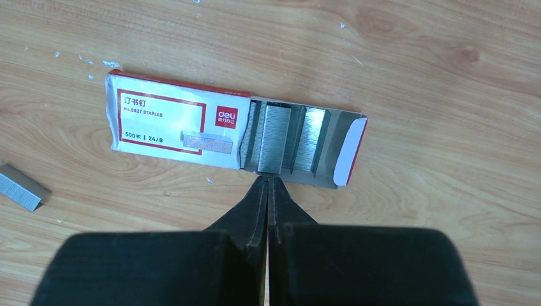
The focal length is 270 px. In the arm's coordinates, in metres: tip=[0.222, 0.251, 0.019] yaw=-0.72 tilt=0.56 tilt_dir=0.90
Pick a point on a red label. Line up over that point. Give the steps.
Red label: pixel (226, 113)
Going straight down, the gripper lands at: (257, 179)
Offset right in the picture ≈ -0.014 m
Offset up in the picture ≈ 0.040 m
Picture right, in the arm's axes = (cos(yaw), sin(yaw)) = (cos(-0.72), sin(-0.72)) = (0.752, -0.659)
Picture up, in the arm's axes = (-sin(yaw), cos(yaw)) = (0.659, 0.752)
Move = offset right * picture right + offset up * picture up = -0.014 * (0.752, -0.659) + 0.040 * (0.659, 0.752) = (0.016, 0.039) m
New position = tip + move = (0.222, 0.251) + (0.016, 0.039) = (0.238, 0.290) m
Length of the move = sqrt(0.016^2 + 0.039^2) = 0.042 m
Lined up to begin with (within 0.02 m)? 0.042 >= 0.02, so no
